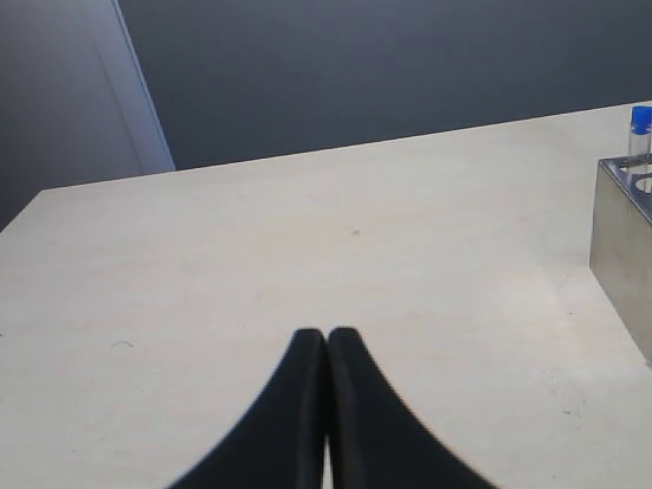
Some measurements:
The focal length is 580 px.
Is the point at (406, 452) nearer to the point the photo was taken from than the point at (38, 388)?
yes
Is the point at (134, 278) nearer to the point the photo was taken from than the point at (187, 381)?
no
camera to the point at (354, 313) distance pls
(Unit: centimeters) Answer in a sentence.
From the lens, the point at (354, 313) is about 44.8 cm away.
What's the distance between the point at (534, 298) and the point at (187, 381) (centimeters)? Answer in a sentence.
The direct distance between the point at (534, 298) and the point at (187, 381) works out to 25.5 cm.
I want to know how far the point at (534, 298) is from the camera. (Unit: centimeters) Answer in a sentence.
The camera is separated from the point at (534, 298) by 42.9 cm.
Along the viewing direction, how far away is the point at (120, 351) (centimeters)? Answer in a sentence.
The point at (120, 351) appears at a camera distance of 45.8 cm.
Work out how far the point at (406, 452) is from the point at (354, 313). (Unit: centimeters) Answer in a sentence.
Measured point to point, the point at (406, 452) and the point at (354, 313) are 37.4 cm apart.
